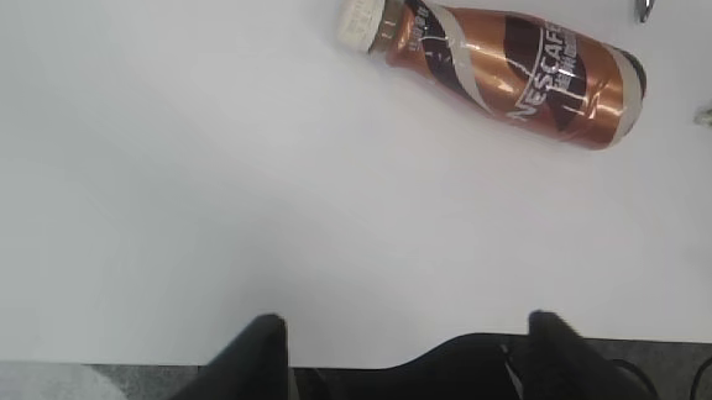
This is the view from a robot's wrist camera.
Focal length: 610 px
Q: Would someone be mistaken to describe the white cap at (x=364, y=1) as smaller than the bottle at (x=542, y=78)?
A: No.
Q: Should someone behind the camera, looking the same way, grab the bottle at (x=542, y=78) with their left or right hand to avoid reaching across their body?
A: Right.
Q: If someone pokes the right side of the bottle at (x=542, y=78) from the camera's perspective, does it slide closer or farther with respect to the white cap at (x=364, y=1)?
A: Closer.
